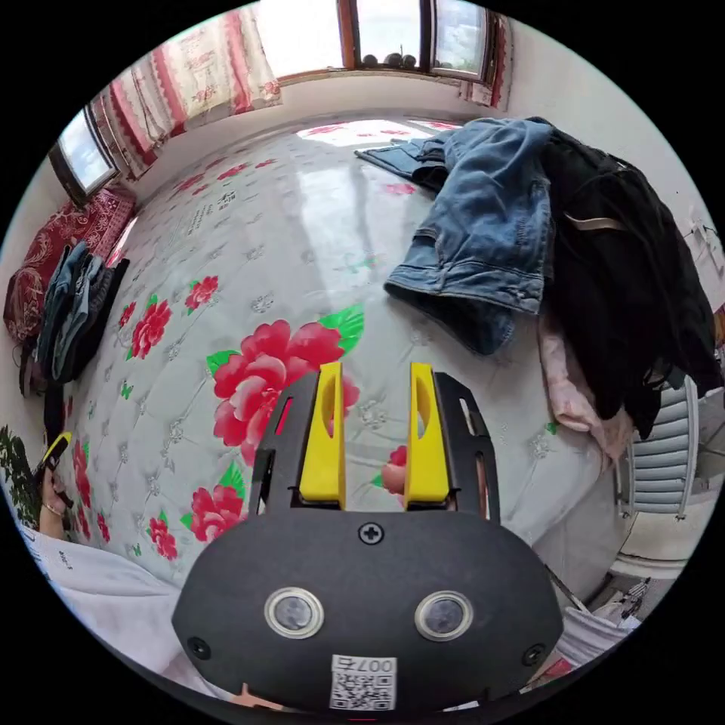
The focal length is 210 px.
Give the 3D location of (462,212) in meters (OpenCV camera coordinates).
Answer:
(0.120, -0.185, 0.191)

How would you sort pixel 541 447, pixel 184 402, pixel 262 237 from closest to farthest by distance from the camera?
pixel 541 447 < pixel 184 402 < pixel 262 237

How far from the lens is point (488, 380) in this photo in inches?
9.61

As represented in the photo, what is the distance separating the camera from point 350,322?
0.278 meters

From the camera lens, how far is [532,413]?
226mm

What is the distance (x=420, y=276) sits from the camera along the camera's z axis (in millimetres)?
249

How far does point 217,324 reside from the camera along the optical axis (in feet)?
0.968

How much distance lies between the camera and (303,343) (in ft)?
0.896

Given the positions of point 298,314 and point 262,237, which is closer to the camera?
point 298,314

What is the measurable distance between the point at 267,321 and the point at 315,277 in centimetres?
10.0

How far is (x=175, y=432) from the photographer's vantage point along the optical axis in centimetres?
24.3

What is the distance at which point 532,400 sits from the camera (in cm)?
23.2

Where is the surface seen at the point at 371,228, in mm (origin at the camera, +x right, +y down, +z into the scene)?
(20, -262, 343)

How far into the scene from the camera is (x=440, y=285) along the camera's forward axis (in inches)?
8.67

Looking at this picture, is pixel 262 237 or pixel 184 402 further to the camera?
pixel 262 237

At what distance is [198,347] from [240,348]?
90 millimetres

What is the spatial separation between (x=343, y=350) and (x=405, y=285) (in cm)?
11.4

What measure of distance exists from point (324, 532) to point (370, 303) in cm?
27.7

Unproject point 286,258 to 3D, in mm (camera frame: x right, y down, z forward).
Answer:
(-130, -195, 328)

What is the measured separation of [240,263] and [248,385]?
0.824ft

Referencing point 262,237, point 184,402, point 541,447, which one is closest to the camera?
point 541,447

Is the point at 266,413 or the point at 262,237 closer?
the point at 266,413

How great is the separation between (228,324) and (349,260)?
0.722 ft
